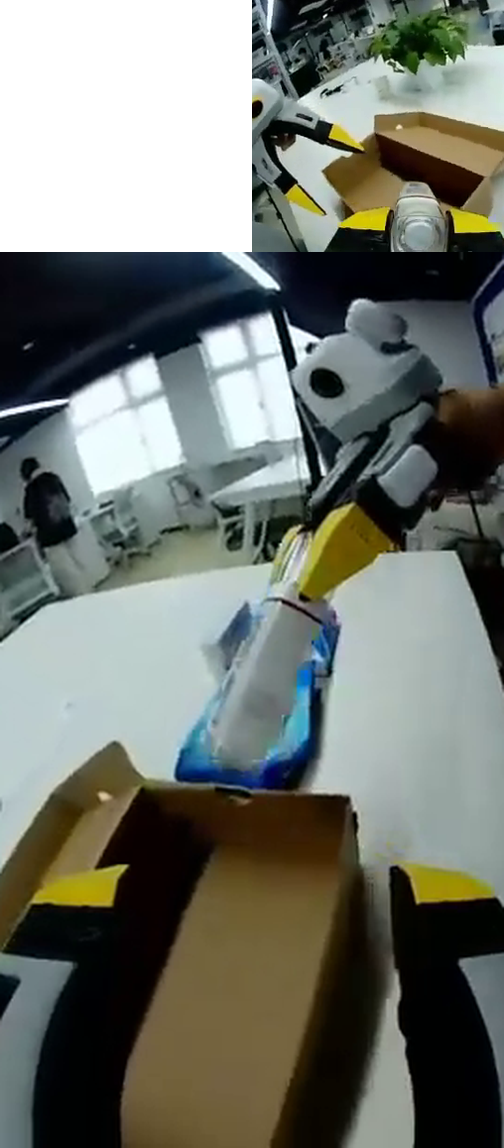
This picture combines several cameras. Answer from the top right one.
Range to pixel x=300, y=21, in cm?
Its depth is about 554.8 centimeters.
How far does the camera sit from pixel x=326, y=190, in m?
About 0.518 meters from the camera.
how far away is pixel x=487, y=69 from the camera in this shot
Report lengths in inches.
Its depth is about 29.4 inches.
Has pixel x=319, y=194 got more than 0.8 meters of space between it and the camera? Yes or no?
no
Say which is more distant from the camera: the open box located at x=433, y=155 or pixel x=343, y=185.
Pixel x=343, y=185 is the more distant one.
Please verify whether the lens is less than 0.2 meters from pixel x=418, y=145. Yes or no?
no
